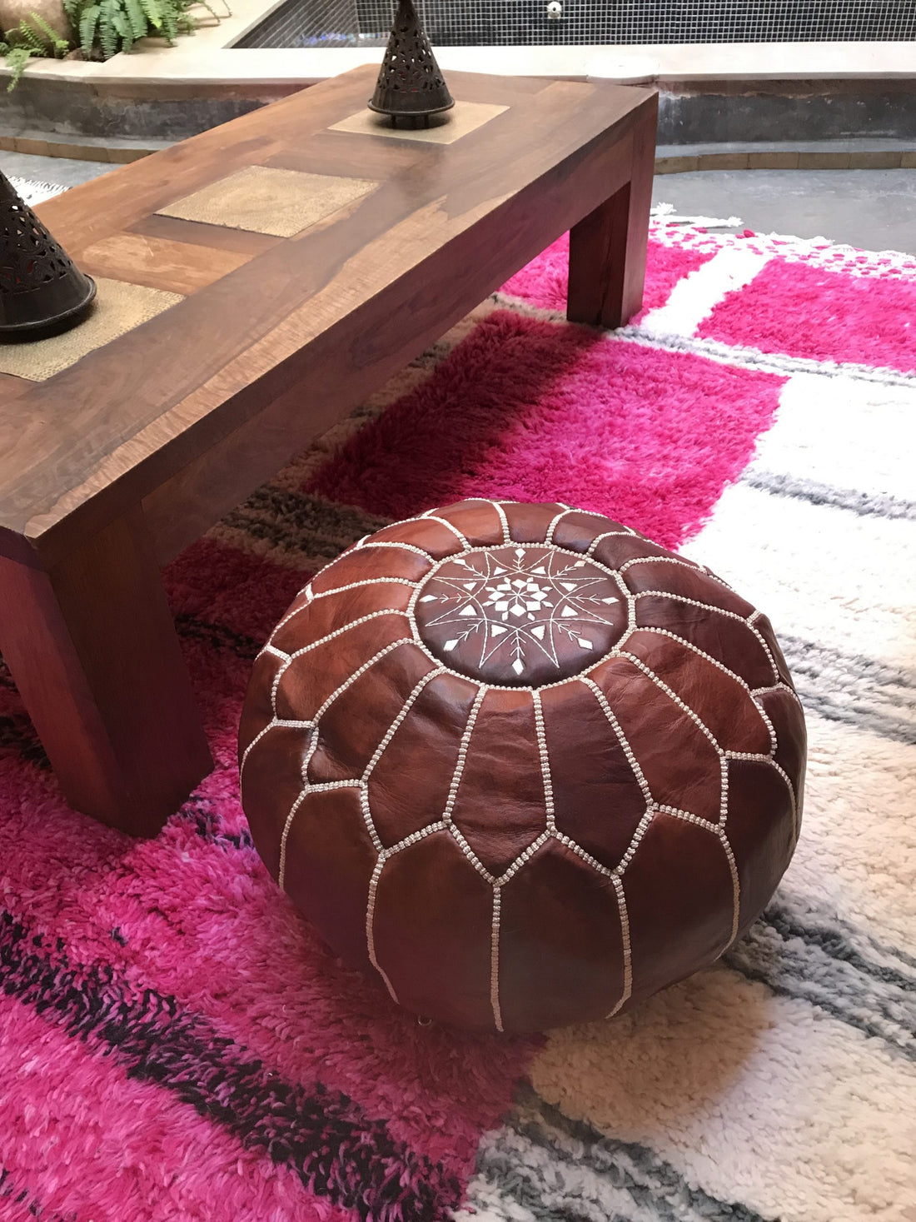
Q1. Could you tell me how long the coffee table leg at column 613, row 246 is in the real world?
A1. 36 centimeters

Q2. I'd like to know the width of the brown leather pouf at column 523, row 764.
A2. 52 centimeters

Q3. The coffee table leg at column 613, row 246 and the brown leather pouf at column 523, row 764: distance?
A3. 124 centimeters

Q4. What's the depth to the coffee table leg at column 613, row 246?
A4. 223 centimeters

